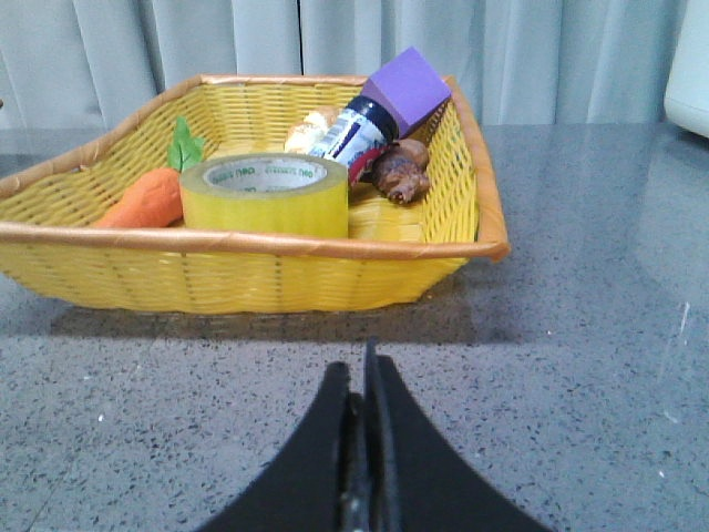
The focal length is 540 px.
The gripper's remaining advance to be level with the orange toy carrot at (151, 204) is 10.4 in.
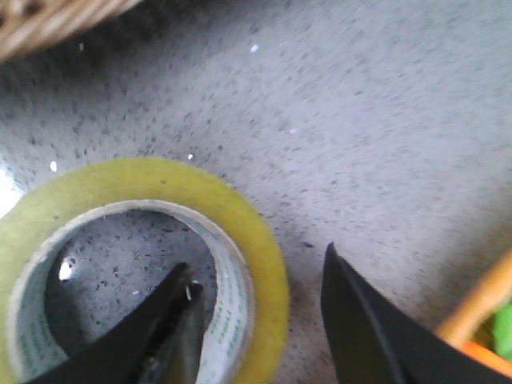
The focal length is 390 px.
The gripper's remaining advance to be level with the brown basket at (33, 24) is 0.7 in.
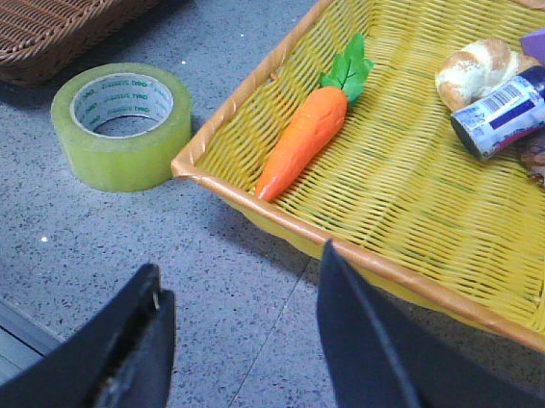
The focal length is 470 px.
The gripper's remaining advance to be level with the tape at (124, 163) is 9.5 in.
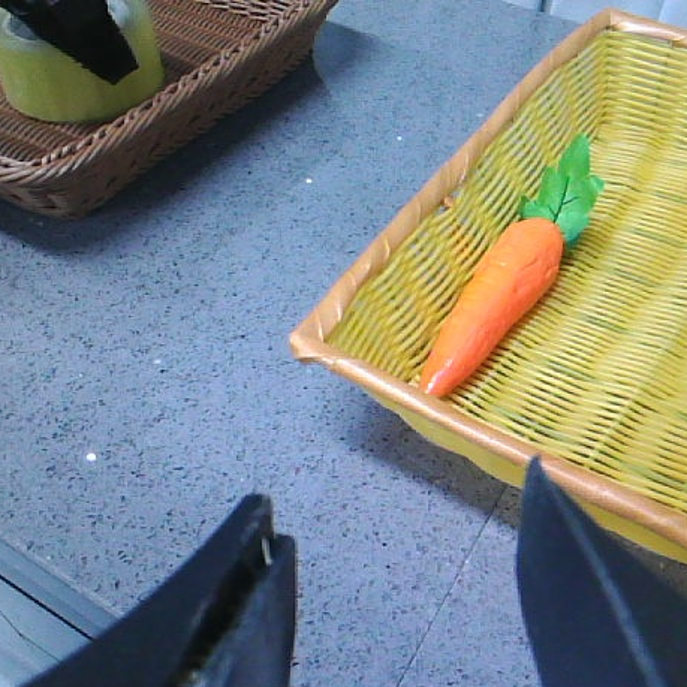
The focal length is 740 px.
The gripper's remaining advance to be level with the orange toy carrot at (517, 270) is 11.1 in.
